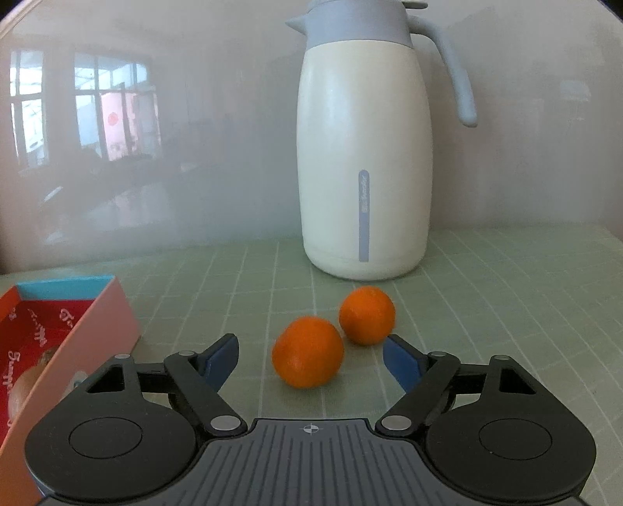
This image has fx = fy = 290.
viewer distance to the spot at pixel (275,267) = 30.6 centimeters
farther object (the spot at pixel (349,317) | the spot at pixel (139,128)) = the spot at pixel (139,128)
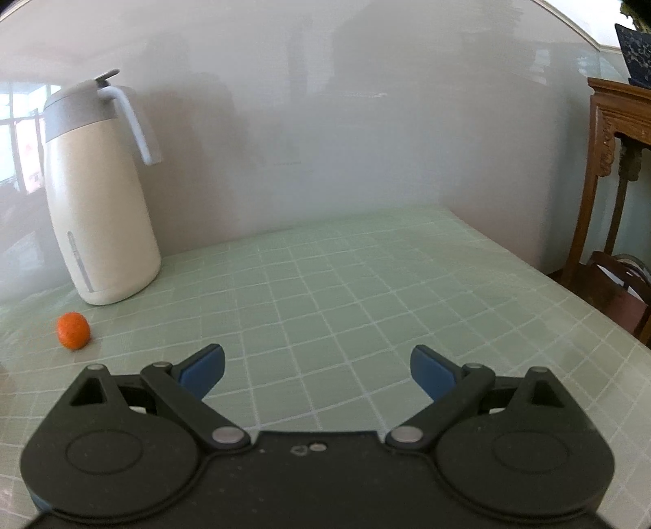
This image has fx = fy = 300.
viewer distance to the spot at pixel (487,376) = 7.9 centimeters
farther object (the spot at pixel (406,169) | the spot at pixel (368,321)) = the spot at pixel (406,169)
